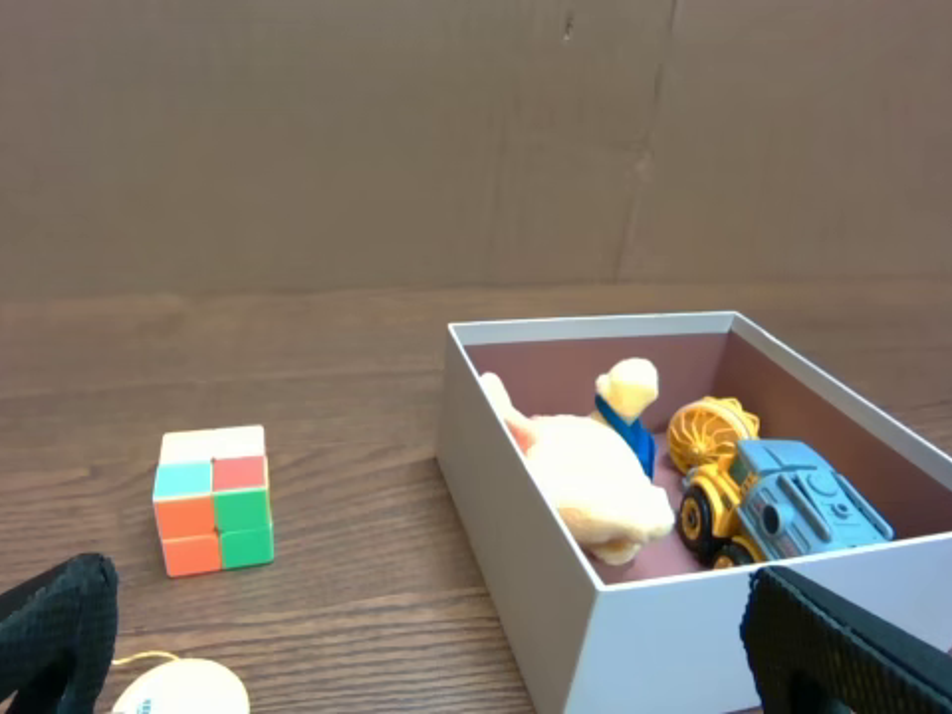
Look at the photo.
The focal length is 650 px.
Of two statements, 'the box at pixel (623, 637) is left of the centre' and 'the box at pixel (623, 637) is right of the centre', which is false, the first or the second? The first.
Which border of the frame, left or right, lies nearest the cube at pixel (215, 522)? Left.
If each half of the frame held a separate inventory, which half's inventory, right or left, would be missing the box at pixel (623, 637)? Left.
